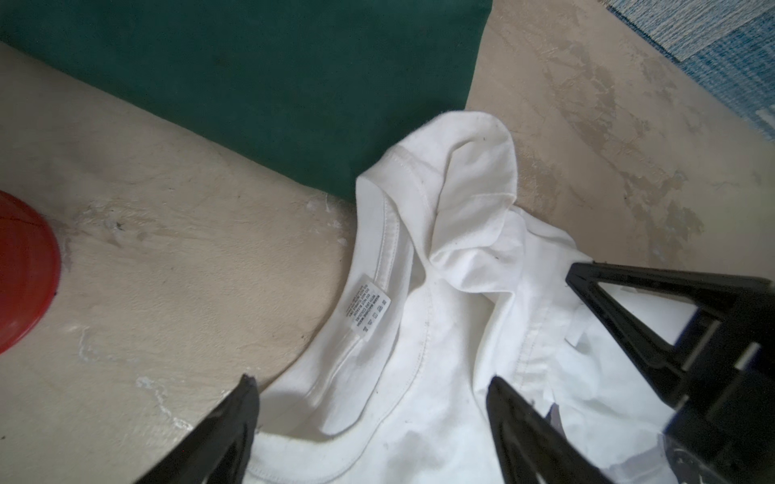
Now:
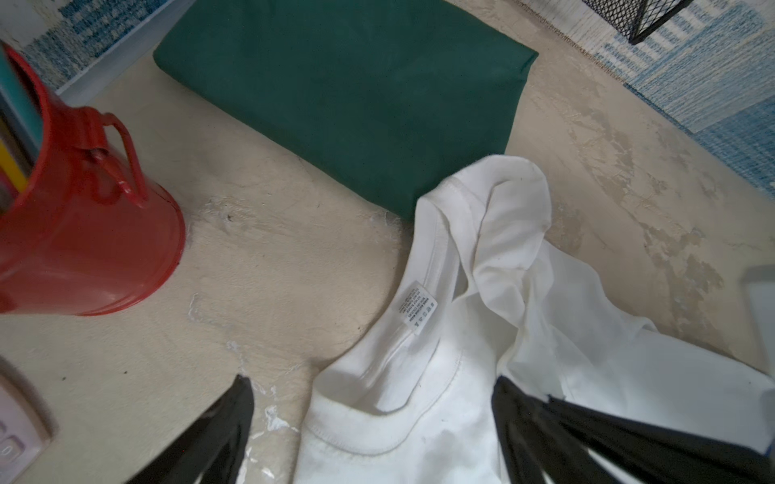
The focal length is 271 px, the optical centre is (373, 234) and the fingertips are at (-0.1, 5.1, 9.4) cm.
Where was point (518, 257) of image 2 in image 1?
[480, 237]
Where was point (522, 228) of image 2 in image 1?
[483, 203]
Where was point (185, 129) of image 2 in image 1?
[40, 114]
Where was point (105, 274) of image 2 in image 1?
out of view
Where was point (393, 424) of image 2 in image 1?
[343, 444]
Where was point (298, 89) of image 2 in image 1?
[184, 44]
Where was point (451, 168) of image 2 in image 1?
[398, 133]
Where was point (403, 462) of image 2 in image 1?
[361, 477]
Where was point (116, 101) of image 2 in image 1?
out of view
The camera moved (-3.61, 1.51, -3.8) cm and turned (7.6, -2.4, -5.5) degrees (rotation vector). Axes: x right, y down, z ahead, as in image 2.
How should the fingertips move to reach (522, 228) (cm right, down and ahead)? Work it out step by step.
Match in image 1: (483, 203)
Lens distortion: small
Without the rotation = (483, 203) rotated by (-7.6, 2.4, 5.5) degrees = (497, 250)
Parallax in x = 497 - 522 = -25 px
Pixels from centre = 497 - 373 = 124 px
Depth = (focal length × move right - pixels from centre × move ahead) / parallax = (271 × (-3.61) - 124 × (-3.8)) / (-25) = (-978.31 - (-471.2)) / (-25) = -507.11 / (-25) = 20.3 cm
Right of the camera = (x - centre x) × depth / focal length = (522 - 373) × 20.3 / 271 = 11.2 cm
Down from the camera = (y - centre y) × depth / focal length = (228 - 234) × 20.3 / 271 = -0.4 cm
From the fingertips = (right, down, depth) - fingertips = (11.2, -0.4, 20.3) - (-0.1, 5.1, 9.4) = (11.3, -5.5, 10.9) cm
Would the fingertips close on that exact spot? no
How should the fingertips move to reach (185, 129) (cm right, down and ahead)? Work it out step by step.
Match in image 1: (40, 114)
Lens distortion: small
Without the rotation = (40, 114) rotated by (-7.6, 2.4, 5.5) degrees = (93, 132)
Parallax in x = 93 - 185 = -92 px
Pixels from centre = 93 - 373 = -280 px
Depth = (focal length × move right - pixels from centre × move ahead) / parallax = (271 × (-3.61) - (-280) × (-3.8)) / (-92) = (-978.31 - 1064) / (-92) = -2042.31 / (-92) = 22.2 cm
Right of the camera ≈ -15.4 cm
Down from the camera ≈ -8.1 cm
From the fingertips = (right, down, depth) - fingertips = (-15.4, -8.1, 22.2) - (-0.1, 5.1, 9.4) = (-15.3, -13.2, 12.8) cm
Would the fingertips close on that exact spot? no
